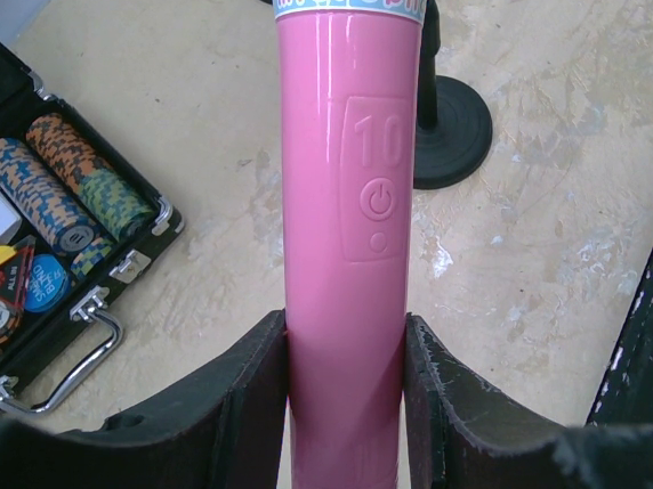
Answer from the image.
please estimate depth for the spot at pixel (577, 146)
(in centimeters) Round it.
Looks like 39cm.
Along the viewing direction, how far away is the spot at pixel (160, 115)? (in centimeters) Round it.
The spot at pixel (160, 115) sits about 51cm away.
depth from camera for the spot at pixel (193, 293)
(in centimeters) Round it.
About 43cm from the camera.
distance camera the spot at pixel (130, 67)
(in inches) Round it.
It's roughly 21in from the lens.
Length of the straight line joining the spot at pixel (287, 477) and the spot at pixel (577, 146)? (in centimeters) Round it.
Around 35cm.
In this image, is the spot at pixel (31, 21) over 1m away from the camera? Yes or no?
no
